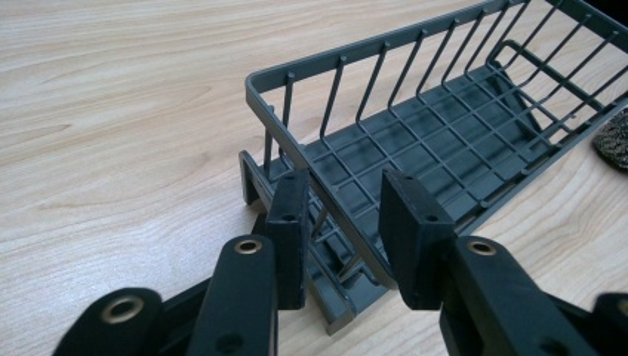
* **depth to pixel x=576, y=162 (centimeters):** 27.6
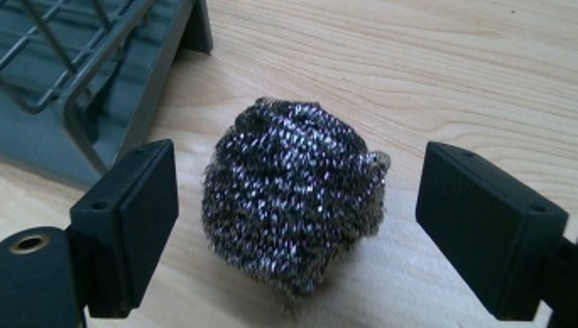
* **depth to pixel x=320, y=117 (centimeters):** 11.7
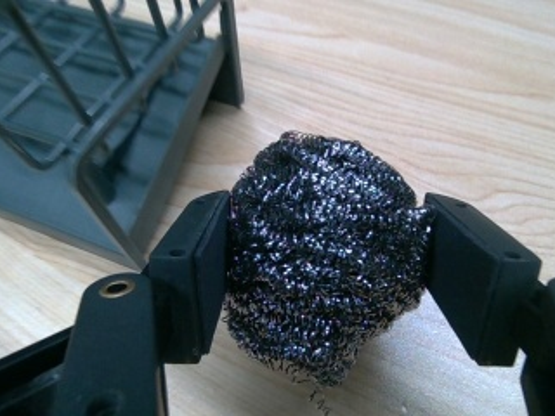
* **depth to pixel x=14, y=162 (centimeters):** 14.6
